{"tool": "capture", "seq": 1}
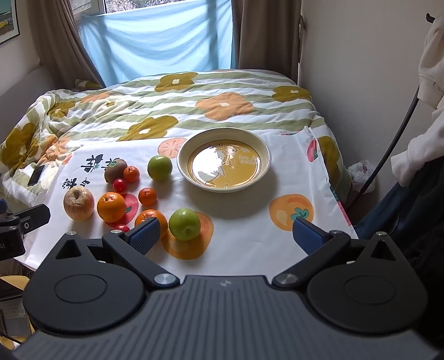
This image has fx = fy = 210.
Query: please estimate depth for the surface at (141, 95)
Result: 1172 mm
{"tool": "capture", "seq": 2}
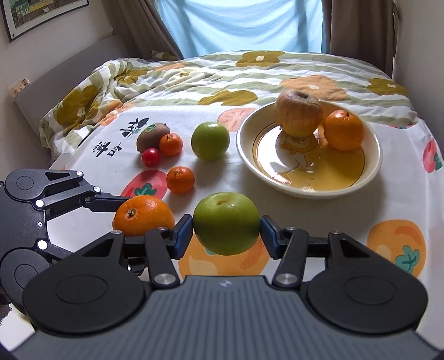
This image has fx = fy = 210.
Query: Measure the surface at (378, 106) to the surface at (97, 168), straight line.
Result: 896 mm
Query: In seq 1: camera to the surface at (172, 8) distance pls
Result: 1198 mm
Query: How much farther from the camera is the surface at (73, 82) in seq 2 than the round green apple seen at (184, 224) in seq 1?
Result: 729 mm
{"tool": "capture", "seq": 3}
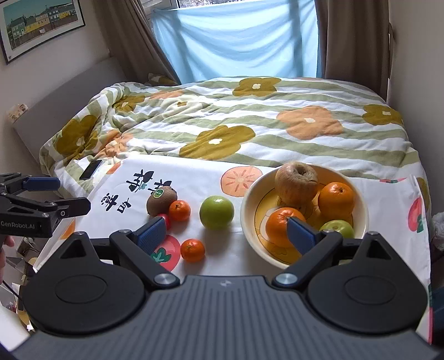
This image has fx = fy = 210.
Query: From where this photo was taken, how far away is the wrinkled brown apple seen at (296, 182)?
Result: 284 mm
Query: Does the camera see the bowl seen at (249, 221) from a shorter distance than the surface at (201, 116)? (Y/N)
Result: Y
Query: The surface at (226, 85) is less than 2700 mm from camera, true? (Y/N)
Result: Y
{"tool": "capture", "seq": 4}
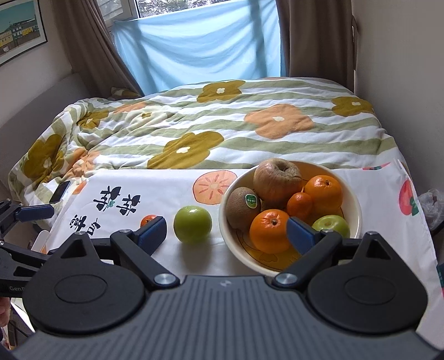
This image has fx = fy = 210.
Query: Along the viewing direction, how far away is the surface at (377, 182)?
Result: 299 mm
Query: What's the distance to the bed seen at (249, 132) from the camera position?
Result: 783 mm
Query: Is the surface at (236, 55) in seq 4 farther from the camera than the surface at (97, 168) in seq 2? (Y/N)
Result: Y
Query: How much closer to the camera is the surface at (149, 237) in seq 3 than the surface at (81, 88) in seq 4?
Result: 1240 mm
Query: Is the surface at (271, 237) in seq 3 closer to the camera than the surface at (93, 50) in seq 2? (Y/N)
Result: Y
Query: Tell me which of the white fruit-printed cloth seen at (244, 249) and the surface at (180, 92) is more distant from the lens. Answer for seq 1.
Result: The surface at (180, 92)
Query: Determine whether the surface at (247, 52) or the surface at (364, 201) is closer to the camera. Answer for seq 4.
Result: The surface at (364, 201)
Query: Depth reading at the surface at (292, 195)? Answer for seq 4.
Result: 263 mm
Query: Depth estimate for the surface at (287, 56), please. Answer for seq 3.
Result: 1327 mm
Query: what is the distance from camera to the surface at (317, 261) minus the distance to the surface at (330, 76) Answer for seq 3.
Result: -1127 mm
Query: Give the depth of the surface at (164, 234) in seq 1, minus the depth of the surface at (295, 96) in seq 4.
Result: -633 mm
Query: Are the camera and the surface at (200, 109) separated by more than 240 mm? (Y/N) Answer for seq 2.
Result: Y
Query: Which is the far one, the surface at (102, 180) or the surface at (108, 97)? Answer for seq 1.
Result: The surface at (108, 97)
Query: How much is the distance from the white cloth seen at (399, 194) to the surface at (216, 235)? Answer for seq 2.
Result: 241 mm
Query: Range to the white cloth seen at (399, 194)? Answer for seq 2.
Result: 194 mm
